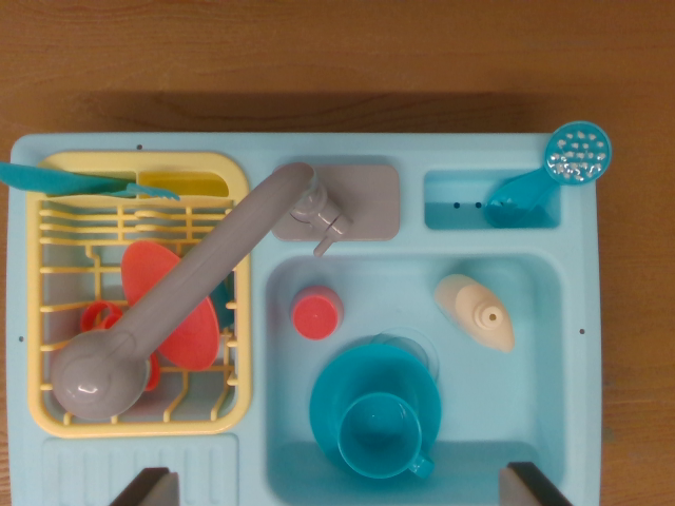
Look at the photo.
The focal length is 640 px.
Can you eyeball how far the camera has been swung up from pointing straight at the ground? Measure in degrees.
3
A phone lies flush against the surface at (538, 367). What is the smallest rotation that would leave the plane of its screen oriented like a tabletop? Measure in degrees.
85
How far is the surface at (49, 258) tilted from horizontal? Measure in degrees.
80
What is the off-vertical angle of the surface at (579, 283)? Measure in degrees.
87
